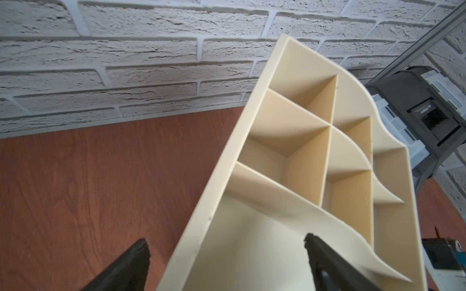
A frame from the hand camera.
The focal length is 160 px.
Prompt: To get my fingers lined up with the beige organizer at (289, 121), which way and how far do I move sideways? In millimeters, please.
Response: Right by 50 mm

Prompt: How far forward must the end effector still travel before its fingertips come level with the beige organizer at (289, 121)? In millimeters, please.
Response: 67 mm

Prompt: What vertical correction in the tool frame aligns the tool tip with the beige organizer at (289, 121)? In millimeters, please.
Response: Up by 47 mm

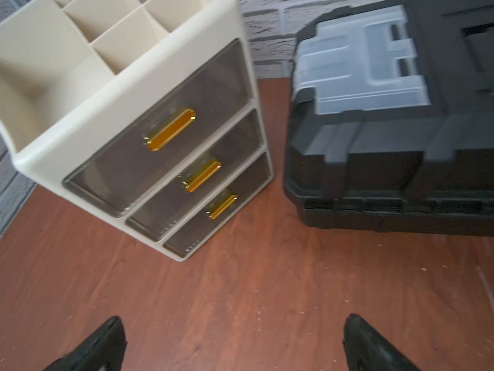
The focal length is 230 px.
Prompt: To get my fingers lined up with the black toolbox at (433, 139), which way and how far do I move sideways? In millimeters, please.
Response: Right by 141 mm

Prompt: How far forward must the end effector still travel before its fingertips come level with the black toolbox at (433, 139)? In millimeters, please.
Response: 105 mm

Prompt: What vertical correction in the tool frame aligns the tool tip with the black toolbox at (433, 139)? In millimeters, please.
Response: Up by 50 mm

